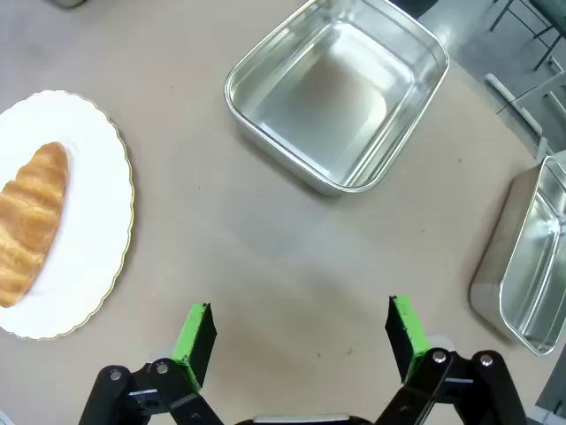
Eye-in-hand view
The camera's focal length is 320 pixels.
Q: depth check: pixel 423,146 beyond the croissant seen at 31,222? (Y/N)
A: Y
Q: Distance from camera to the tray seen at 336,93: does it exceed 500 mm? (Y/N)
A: N
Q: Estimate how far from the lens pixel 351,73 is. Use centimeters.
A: 27.7 cm
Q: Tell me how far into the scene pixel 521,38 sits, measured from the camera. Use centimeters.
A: 151.7 cm
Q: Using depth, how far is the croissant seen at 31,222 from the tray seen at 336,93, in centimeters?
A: 28.1 cm
